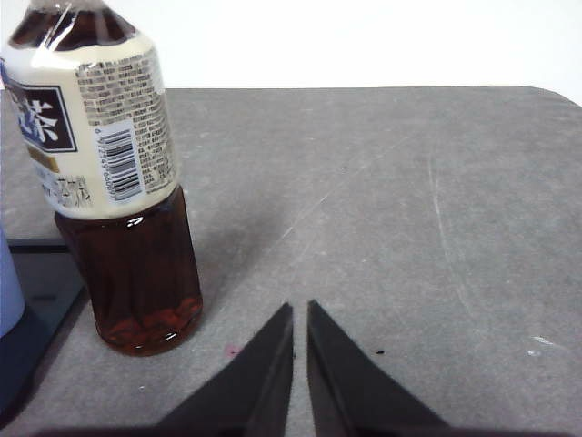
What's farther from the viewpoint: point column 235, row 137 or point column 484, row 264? point column 235, row 137
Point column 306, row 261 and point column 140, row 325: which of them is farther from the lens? point column 306, row 261
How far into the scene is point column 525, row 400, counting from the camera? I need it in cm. 22.5 cm
